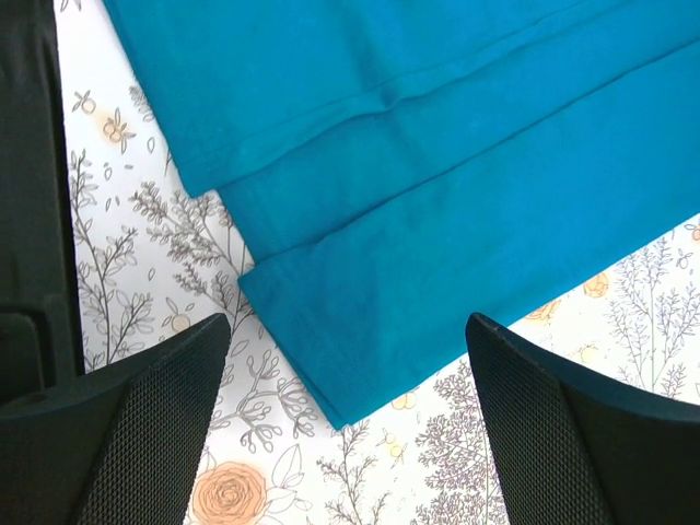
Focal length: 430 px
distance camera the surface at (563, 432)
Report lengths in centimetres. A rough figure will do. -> 8 cm
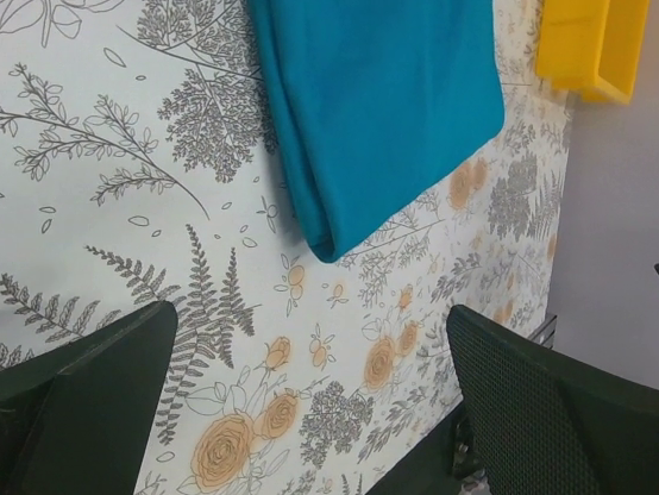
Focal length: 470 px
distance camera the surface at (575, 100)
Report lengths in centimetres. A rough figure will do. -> 67 cm
